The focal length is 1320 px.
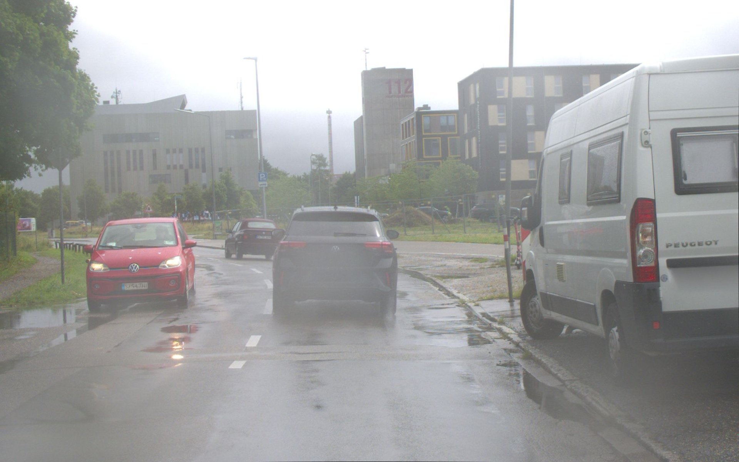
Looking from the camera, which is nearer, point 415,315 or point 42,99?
point 415,315

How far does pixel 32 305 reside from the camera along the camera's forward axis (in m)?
24.4

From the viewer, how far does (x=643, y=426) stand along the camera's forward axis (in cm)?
866

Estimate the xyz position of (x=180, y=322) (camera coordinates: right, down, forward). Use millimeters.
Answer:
(-3052, 1556, 21579)

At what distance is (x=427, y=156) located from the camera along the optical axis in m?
17.5

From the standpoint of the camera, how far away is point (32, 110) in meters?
34.5

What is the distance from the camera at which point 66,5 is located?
42062mm

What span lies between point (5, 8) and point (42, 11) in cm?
315

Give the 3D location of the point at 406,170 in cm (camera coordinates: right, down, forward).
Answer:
(53, -75, 1782)

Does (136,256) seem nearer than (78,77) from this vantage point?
Yes

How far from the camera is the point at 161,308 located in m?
21.6

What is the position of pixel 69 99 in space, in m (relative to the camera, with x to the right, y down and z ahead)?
(-7.79, -3.31, 34.53)

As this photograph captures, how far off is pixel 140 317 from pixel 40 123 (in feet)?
53.0

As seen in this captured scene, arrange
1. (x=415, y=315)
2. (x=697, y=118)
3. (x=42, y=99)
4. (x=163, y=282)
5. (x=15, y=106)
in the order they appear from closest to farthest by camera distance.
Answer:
1. (x=697, y=118)
2. (x=415, y=315)
3. (x=163, y=282)
4. (x=15, y=106)
5. (x=42, y=99)

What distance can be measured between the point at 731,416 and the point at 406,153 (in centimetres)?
926

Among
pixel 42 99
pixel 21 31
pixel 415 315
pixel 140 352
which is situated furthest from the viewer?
pixel 42 99

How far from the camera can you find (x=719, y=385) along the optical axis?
391 inches

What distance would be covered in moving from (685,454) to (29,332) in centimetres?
1148

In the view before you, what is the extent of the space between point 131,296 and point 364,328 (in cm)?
665

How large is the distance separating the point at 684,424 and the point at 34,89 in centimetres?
2916

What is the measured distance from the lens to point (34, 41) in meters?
33.2

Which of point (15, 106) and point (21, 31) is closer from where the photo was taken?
point (21, 31)

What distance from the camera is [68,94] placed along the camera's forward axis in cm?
3404
